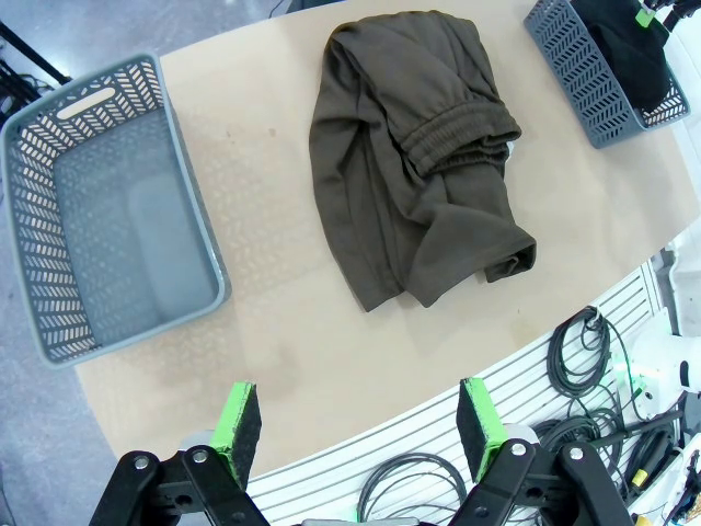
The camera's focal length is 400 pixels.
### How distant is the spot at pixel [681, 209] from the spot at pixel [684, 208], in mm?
11mm

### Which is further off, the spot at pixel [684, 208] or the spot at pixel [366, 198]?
the spot at pixel [684, 208]

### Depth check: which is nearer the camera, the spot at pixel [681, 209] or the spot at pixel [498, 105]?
the spot at pixel [498, 105]

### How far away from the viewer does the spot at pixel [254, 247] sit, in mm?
482mm

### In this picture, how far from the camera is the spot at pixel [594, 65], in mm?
486mm

